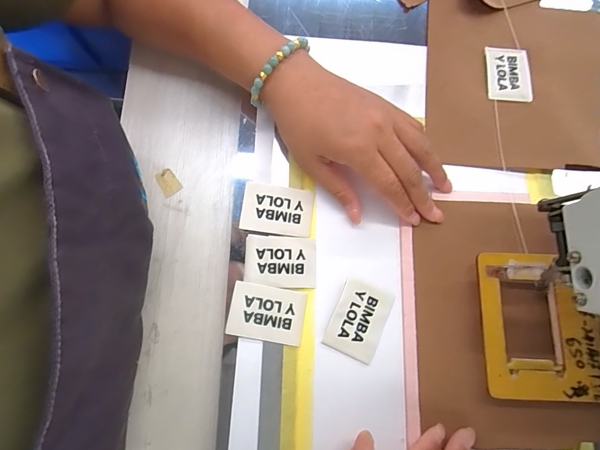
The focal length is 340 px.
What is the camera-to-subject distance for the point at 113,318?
204 mm

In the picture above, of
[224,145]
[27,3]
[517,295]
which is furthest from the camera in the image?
[224,145]

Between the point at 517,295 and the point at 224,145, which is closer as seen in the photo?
the point at 517,295

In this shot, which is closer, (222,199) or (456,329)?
(456,329)

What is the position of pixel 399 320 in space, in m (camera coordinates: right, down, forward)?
(0.080, 0.076, 0.270)

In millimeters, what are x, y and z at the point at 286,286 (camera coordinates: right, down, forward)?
(-11, 49, 269)

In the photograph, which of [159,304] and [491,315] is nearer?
[491,315]

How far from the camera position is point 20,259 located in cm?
16.8

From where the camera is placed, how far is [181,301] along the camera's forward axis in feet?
0.938

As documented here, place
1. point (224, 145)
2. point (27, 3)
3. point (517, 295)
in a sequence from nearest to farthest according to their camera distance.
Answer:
point (27, 3) → point (517, 295) → point (224, 145)

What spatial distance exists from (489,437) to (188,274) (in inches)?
10.55

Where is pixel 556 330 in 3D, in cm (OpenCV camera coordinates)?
(19.4, 8.0, 25.7)

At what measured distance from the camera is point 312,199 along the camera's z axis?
28.9 centimetres

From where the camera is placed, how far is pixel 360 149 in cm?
24.4

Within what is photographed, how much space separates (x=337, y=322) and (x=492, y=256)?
0.132m

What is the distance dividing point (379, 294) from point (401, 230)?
58 mm

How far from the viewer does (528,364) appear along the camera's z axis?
0.251 metres

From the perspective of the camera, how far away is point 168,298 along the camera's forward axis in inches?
11.26

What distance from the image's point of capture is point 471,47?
32.9 cm

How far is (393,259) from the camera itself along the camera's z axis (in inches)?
11.09

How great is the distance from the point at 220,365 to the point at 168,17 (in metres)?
0.292

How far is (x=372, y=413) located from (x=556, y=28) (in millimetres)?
413

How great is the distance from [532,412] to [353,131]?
0.253 metres
